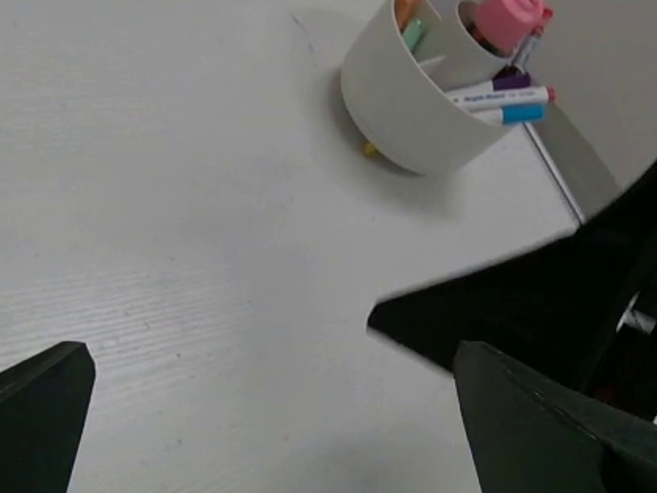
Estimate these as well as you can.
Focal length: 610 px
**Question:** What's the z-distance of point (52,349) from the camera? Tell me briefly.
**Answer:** About 131 mm from the camera.

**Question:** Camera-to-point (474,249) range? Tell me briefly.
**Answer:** The depth is 558 mm.

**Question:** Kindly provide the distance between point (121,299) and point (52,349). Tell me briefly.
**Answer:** Estimated: 226 mm.

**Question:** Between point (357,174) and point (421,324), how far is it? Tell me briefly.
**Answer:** Somewhere around 305 mm.

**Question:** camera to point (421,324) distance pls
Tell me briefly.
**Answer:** Depth: 226 mm.

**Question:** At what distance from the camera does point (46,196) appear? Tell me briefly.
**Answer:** The depth is 354 mm.

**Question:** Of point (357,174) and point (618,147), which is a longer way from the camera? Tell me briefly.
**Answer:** Looks like point (618,147).

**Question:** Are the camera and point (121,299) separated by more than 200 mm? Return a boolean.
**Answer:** True

